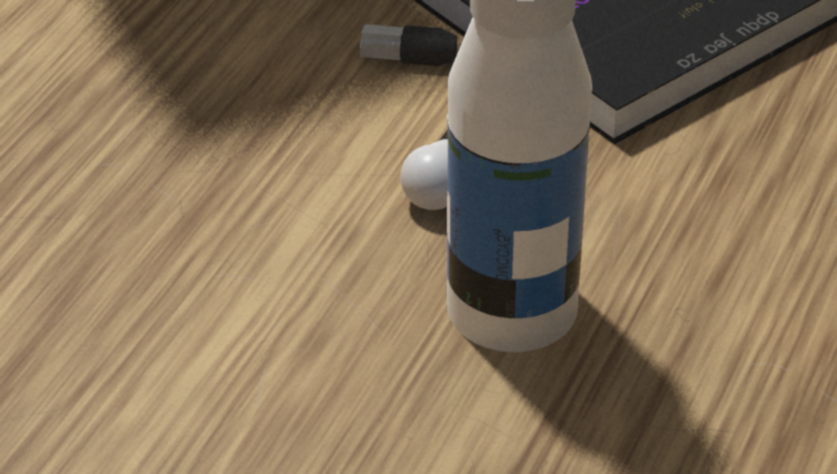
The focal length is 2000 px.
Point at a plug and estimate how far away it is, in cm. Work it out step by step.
Position in the image: (409, 44)
Edge pixels: (407, 62), (410, 26)
Apparent size = sqrt((410 - 407)^2 + (62 - 26)^2) = 36 px
True size ≈ 1.4 cm
Distance from the camera = focal length * true size / apparent size = 2000 * 1.4 / 36 = 77.8 cm
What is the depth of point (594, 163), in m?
0.702
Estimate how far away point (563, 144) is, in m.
0.581
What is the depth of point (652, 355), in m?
0.632
